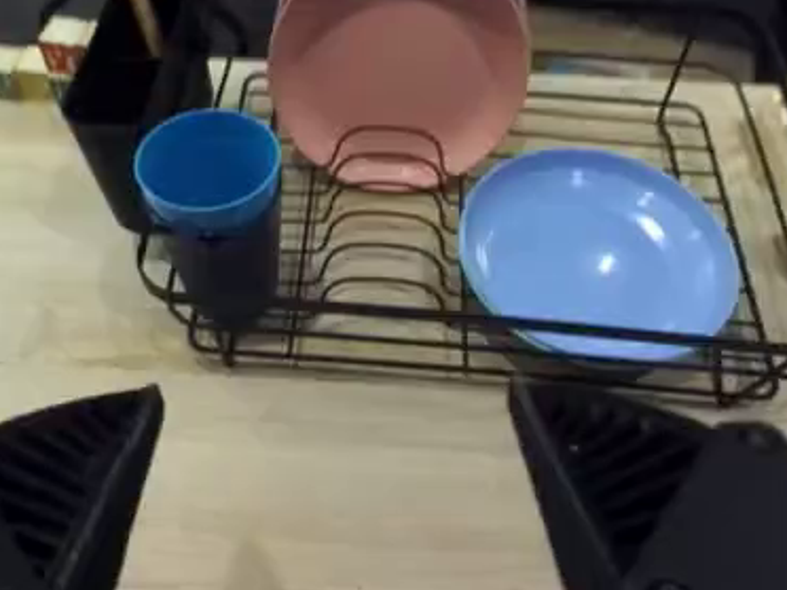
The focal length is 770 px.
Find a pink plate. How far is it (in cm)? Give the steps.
Position in the image: (396, 49)
Endpoints: (269, 71), (527, 71)
Span in the image = 527 - 269 = 258 px
Real span ~ 17.7 cm
Distance = focal length * real span / span in the image = 770 * 17.7 / 258 = 52.8 cm
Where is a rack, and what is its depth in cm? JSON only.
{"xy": [379, 314], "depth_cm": 41.1}
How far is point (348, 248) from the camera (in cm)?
54.9
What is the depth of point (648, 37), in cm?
203.3
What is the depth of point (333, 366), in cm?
49.8
